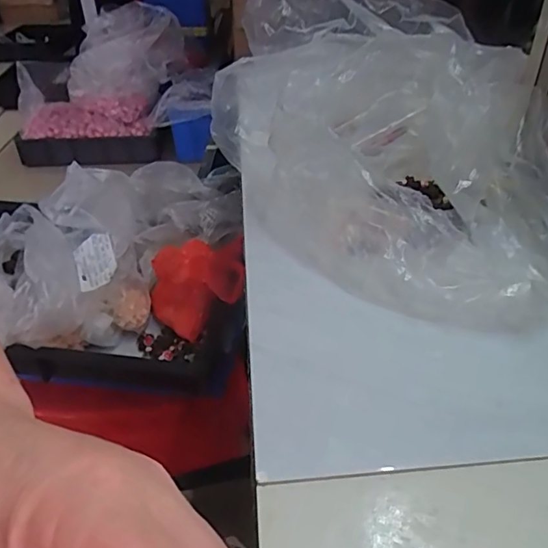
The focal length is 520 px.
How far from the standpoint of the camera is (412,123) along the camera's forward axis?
1.463 feet

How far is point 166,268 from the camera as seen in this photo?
0.618 meters

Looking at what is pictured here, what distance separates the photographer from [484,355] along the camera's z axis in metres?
0.307

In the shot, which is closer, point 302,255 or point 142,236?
point 302,255

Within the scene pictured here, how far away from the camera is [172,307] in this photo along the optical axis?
0.635m

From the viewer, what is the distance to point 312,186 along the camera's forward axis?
1.270 feet

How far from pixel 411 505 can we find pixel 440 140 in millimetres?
288

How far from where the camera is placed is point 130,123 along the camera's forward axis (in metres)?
2.361

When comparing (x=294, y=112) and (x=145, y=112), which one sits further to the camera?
(x=145, y=112)

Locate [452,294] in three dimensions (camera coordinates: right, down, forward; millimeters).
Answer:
(112, 13, 323)

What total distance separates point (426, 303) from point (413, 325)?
0.055ft

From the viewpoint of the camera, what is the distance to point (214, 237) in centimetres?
66.2

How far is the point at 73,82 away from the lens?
2.493 meters

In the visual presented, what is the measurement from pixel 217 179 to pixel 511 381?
55.1cm

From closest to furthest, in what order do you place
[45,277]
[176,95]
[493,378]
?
[493,378], [45,277], [176,95]

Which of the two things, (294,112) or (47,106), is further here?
(47,106)

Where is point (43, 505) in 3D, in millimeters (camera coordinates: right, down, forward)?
(-58, 58, 134)

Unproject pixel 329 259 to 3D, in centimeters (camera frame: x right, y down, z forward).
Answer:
(4.0, -1.0, 37.7)

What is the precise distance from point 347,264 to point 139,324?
0.360 metres

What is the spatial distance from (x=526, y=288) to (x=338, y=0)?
0.500 m

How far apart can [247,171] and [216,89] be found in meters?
0.098

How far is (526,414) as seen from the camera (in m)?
0.269

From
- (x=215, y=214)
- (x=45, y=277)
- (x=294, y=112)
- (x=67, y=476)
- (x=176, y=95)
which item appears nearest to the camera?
(x=67, y=476)
